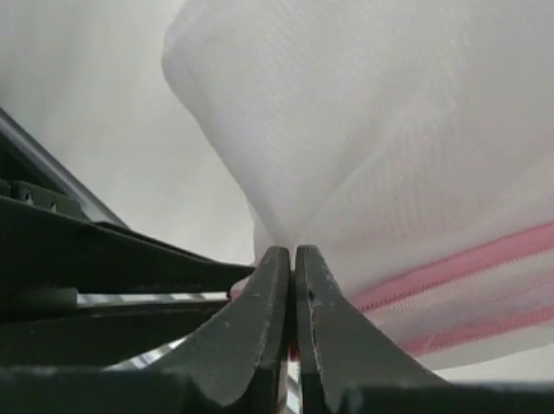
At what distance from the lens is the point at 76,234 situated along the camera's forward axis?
0.161m

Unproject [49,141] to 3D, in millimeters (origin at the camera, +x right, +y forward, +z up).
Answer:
(-174, 460, 51)

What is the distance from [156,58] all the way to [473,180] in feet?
0.919

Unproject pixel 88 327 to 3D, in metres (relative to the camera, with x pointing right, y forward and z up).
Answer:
(-0.050, 0.161, -0.032)

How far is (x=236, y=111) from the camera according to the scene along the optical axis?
0.597 feet

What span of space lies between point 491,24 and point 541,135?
0.034m

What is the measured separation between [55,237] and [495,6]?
0.433 ft

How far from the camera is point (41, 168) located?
17.86 inches

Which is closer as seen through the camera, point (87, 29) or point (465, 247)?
point (465, 247)

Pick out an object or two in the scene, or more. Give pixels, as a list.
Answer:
- mesh bag (430, 80)

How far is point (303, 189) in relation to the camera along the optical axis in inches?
6.99

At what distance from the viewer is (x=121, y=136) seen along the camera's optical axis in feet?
1.357

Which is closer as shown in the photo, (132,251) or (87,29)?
(132,251)

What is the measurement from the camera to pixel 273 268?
0.127 meters

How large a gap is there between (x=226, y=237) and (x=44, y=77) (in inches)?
8.32

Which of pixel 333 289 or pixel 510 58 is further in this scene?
pixel 510 58

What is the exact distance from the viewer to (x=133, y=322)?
0.170m

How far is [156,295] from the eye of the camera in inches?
7.31
